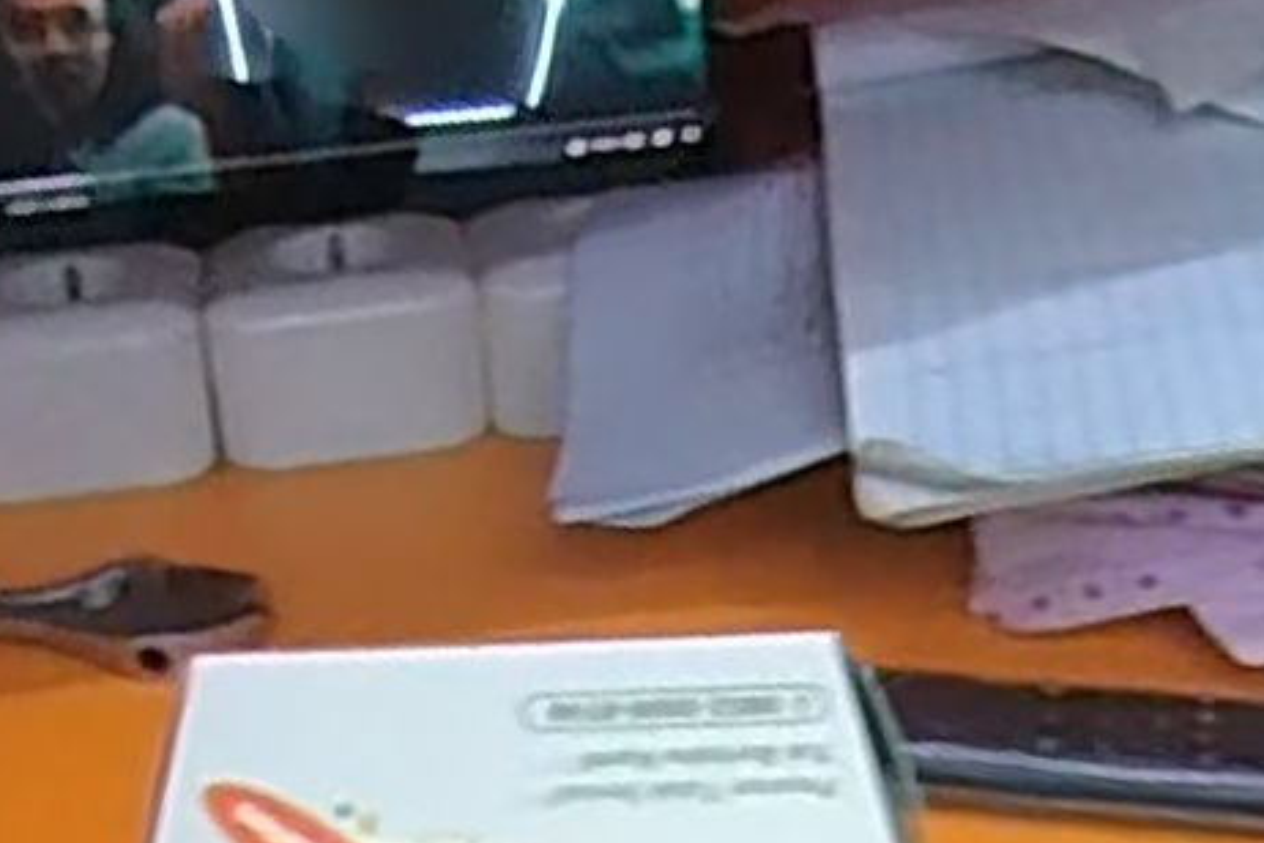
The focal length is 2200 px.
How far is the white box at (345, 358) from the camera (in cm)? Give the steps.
Endpoints: (205, 343), (482, 343)
Physical size ≈ 8.4 cm
Apparent size = 482 − 205 = 277 px
Depth = focal length × physical size ÷ apparent size = 2200 × 8.4 ÷ 277 = 66.7 cm
